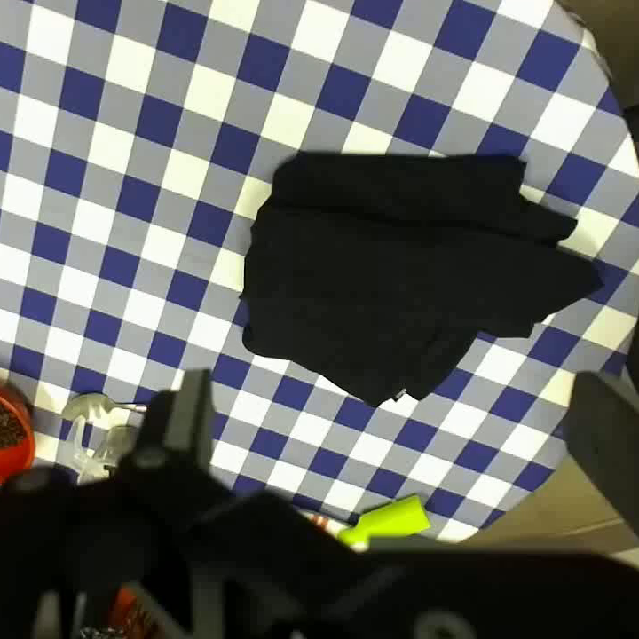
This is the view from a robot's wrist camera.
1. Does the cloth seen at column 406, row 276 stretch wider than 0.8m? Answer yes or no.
No.
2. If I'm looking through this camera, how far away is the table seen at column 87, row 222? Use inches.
Approximately 29.2in.
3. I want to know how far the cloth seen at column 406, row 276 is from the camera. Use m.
Approximately 0.688m.
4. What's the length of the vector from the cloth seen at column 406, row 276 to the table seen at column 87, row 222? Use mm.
Approximately 361mm.
